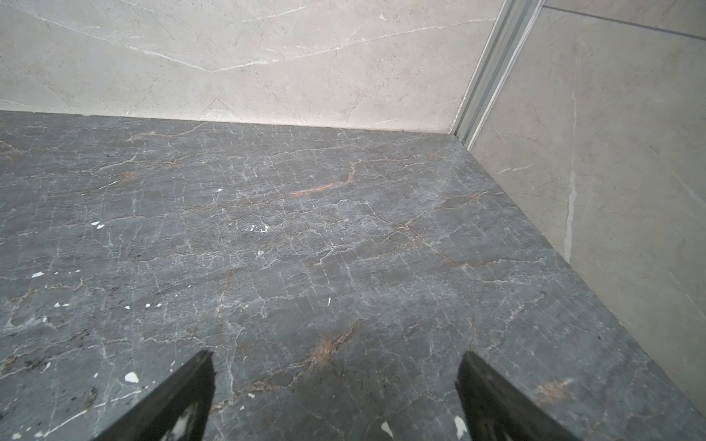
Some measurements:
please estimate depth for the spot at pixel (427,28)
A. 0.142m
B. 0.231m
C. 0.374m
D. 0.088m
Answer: C.
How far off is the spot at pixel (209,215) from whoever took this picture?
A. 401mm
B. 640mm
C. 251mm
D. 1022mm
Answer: C.
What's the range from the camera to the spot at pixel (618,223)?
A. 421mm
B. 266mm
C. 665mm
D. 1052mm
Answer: B.
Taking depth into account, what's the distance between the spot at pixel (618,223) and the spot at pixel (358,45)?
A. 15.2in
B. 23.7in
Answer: A.
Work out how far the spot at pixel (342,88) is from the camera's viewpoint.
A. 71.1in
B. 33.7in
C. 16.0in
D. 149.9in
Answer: C.
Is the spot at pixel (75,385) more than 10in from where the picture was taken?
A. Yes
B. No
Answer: B.
